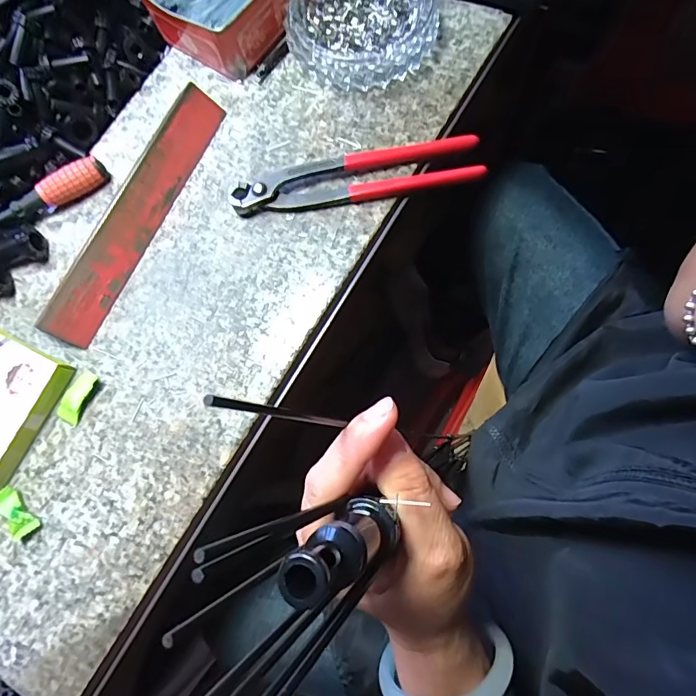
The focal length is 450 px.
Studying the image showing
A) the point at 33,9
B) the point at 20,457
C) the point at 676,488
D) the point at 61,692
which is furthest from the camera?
the point at 33,9

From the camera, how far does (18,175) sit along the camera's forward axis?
1.255 feet

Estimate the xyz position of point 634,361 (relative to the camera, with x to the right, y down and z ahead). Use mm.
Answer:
(257, 12, 407)

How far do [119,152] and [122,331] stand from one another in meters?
0.166

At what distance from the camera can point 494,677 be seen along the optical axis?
0.221m

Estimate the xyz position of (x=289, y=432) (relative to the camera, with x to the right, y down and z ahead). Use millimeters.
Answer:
(-125, 181, 969)

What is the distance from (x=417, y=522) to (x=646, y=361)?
0.335 m

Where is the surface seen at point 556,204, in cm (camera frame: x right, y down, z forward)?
(22.9, -15.7, 49.7)

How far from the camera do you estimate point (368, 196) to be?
1.178ft

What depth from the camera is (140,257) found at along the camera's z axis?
369 millimetres

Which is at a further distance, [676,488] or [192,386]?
[192,386]

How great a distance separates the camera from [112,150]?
39.8 cm

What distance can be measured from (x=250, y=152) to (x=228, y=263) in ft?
0.332

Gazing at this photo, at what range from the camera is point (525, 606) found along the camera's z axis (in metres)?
0.295

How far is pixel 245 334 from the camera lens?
0.346m

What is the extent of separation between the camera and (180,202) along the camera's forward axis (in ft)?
1.244

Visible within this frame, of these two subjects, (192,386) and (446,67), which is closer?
(192,386)

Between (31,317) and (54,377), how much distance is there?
0.069 meters

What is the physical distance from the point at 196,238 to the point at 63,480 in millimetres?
207

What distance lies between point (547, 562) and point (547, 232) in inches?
13.48

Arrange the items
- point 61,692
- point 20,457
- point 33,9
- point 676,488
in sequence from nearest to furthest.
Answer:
1. point 676,488
2. point 61,692
3. point 20,457
4. point 33,9

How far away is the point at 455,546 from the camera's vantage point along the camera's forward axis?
0.179 m

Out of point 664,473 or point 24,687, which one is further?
point 24,687
